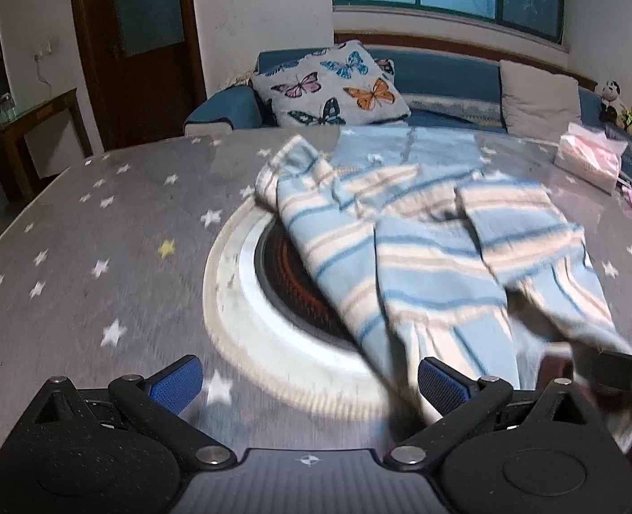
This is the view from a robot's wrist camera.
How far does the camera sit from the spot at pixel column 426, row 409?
16.2 cm.
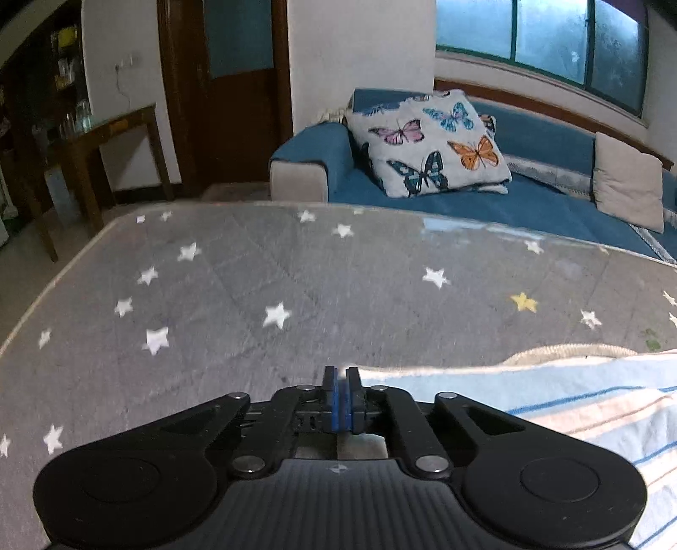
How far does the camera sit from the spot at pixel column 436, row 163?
112.0 cm.
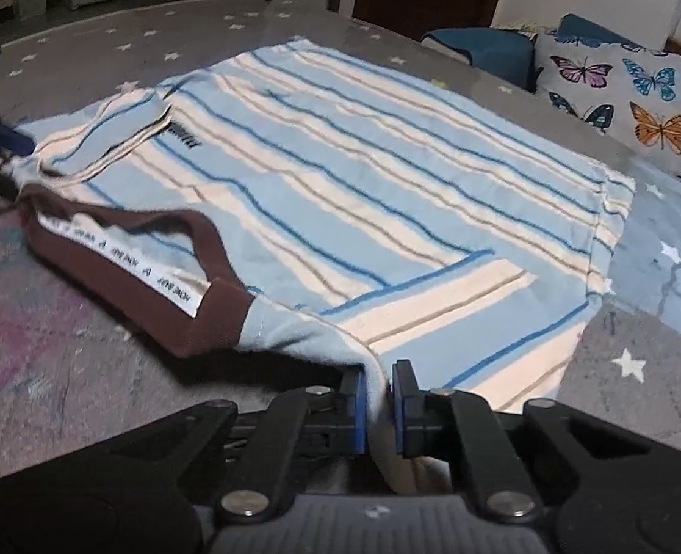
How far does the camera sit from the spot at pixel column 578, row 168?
38.2 cm.
